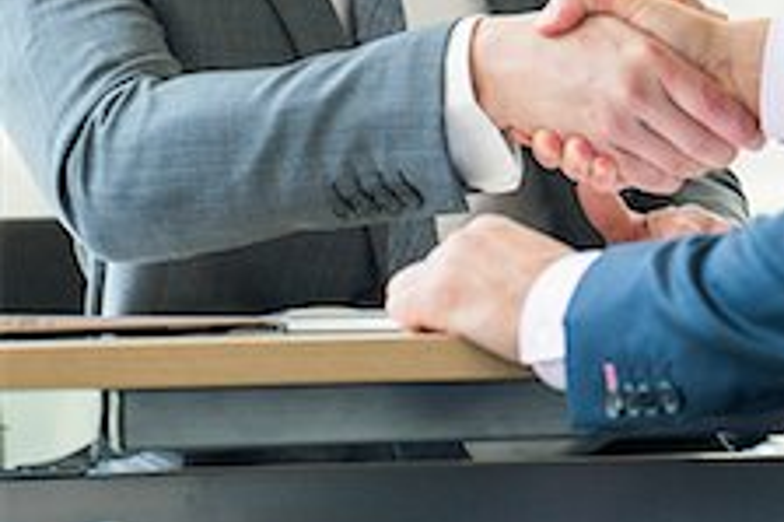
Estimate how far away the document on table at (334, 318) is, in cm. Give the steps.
Endpoints: (270, 321), (390, 319)
True span ≈ 8.5 cm
Span in pixels = √((390 − 270)² + (321 − 319)²) = 120 px
Focal length ≈ 4540 px
Distance = focal length × true span ÷ span in pixels = 4540 × 8.5 ÷ 120 = 321.6 cm
